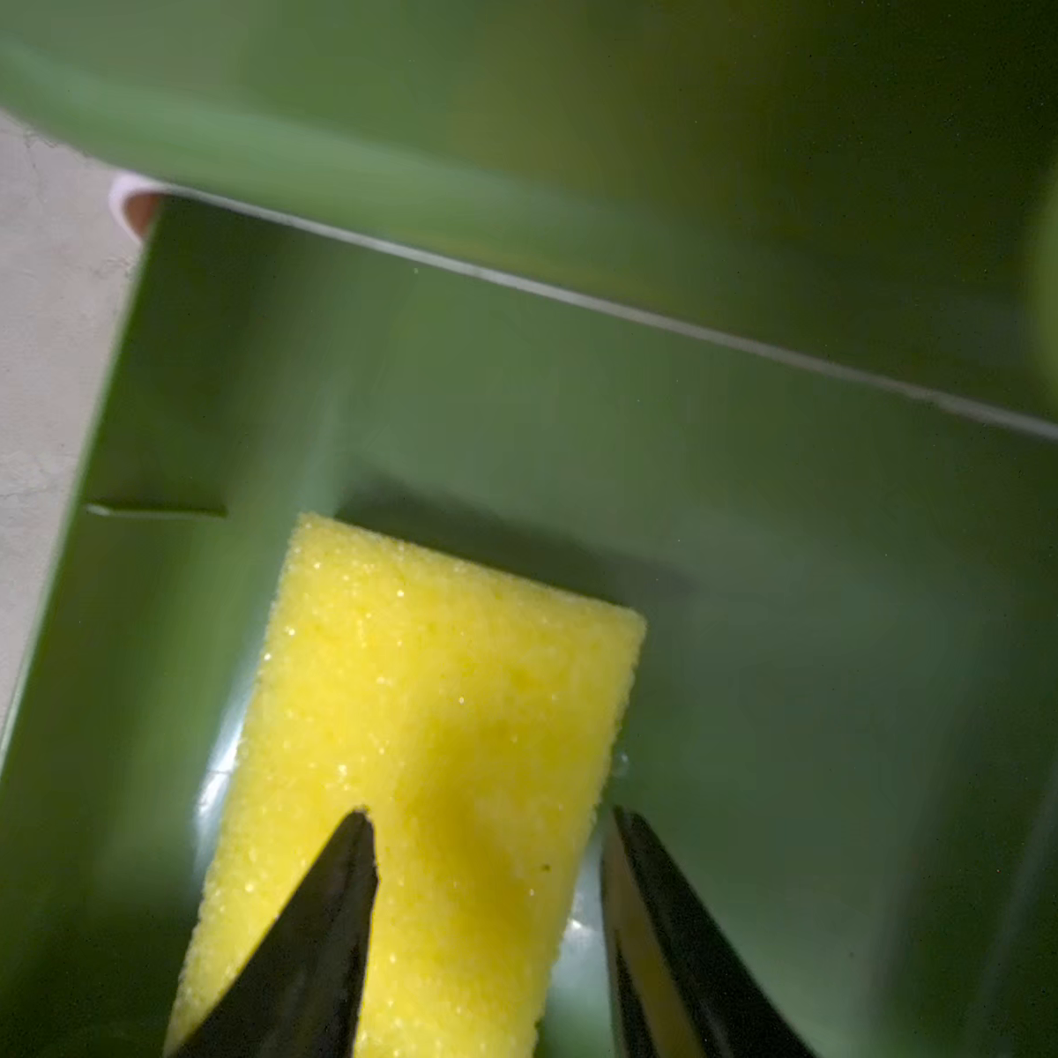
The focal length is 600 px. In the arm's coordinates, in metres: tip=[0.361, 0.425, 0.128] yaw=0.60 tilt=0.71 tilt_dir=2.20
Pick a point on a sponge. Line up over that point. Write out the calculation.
Sponge: pixel (434, 733)
Going straight down, the gripper lands at: (497, 834)
Offset right in the picture ≈ -0.012 m
Offset up in the picture ≈ 0.018 m
Picture right, in the arm's axes = (cos(yaw), sin(yaw)) = (cos(0.60), sin(0.60)) = (0.825, 0.565)
Picture up, in the arm's axes = (-sin(yaw), cos(yaw)) = (-0.565, 0.825)
Move = offset right × picture right + offset up × picture up = -0.012 × (0.825, 0.565) + 0.018 × (-0.565, 0.825) = (-0.020, 0.008) m
Goal = tip + move = (0.361, 0.425) + (-0.020, 0.008) = (0.341, 0.433) m
Length of the move = √((-0.020)² + 0.008²) = 0.022 m
Lined up already (within 0.02 m)? 0.022 ≥ 0.02, so no
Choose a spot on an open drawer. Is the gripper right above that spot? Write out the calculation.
Open drawer: pixel (96, 716)
Going straight down, the gripper lands at: (497, 834)
Offset right in the picture ≈ -0.076 m
Offset up in the picture ≈ 0.019 m
Picture right, in the arm's axes = (cos(yaw), sin(yaw)) = (cos(0.60), sin(0.60)) = (0.825, 0.565)
Picture up, in the arm's axes = (-sin(yaw), cos(yaw)) = (-0.565, 0.825)
Move = offset right × picture right + offset up × picture up = -0.076 × (0.825, 0.565) + 0.019 × (-0.565, 0.825) = (-0.073, -0.027) m
Goal = tip + move = (0.361, 0.425) + (-0.073, -0.027) = (0.288, 0.398) m
Length of the move = √((-0.073)² + (-0.027)²) = 0.078 m
Lined up (within 0.02 m)? 0.078 ≥ 0.02, so no
